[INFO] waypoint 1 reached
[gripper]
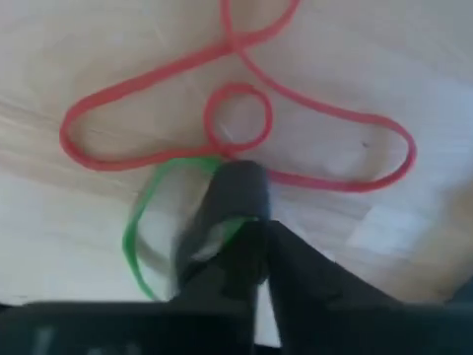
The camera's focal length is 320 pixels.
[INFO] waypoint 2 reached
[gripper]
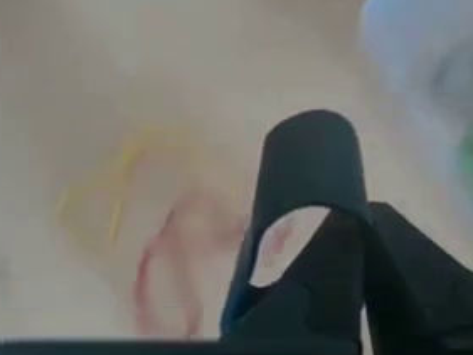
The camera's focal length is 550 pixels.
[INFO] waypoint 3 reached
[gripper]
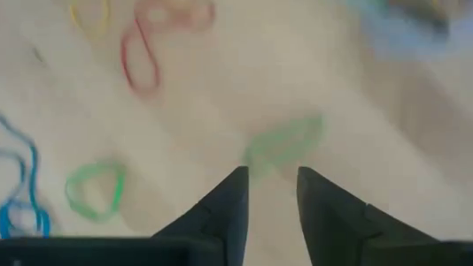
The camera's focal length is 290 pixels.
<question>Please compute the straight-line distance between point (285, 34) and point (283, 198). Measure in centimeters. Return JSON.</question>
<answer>{"estimate_cm": 13.9}</answer>
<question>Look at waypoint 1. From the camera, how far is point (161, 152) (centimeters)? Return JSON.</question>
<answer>{"estimate_cm": 9.4}</answer>
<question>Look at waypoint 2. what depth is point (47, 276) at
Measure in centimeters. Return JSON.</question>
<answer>{"estimate_cm": 34.0}</answer>
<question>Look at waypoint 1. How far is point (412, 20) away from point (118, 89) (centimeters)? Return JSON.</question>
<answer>{"estimate_cm": 7.7}</answer>
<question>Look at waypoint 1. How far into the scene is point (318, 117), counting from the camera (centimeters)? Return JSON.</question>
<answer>{"estimate_cm": 9.3}</answer>
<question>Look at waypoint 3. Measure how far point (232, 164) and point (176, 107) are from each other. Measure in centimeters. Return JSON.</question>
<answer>{"estimate_cm": 7.2}</answer>
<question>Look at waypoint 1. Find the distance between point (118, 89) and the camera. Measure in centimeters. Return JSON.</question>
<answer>{"estimate_cm": 8.4}</answer>
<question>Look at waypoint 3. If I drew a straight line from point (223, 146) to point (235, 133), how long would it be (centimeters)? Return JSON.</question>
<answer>{"estimate_cm": 1.6}</answer>
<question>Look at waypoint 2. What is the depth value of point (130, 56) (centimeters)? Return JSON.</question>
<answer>{"estimate_cm": 35.6}</answer>
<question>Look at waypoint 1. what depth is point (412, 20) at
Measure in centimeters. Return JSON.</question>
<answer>{"estimate_cm": 8.1}</answer>
